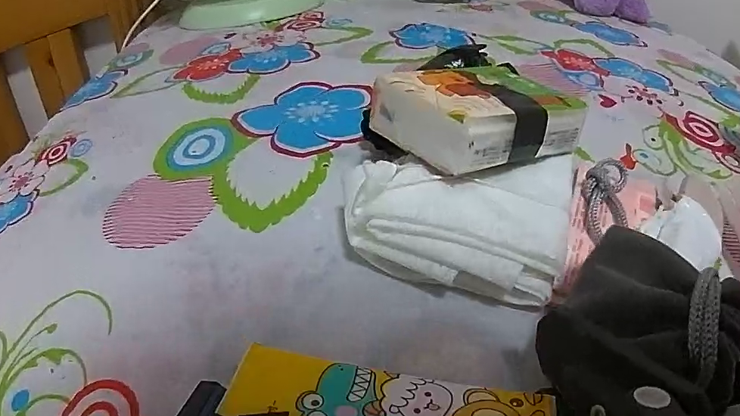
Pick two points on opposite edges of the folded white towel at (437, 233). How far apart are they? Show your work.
Actual size ≈ 7.6 cm
Endpoints: (345, 235), (568, 231)
Size in pixels = √((568 − 345)² + (235 − 231)²) = 223 px
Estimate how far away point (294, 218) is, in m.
0.186
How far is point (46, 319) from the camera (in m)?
0.147
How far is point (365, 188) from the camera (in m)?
0.157
